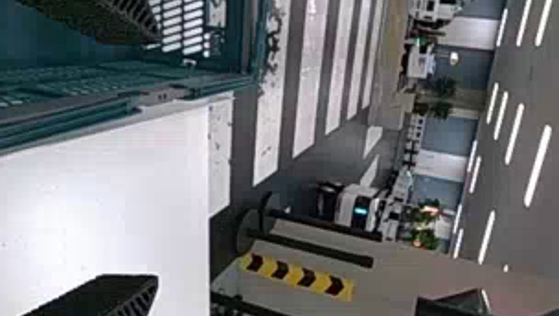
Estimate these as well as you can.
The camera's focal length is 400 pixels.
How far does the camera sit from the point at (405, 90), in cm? 939
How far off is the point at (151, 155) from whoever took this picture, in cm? 55
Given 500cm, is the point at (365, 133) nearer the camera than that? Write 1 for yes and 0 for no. 0
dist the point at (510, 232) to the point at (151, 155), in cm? 729
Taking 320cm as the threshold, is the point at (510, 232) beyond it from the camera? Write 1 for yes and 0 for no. 1
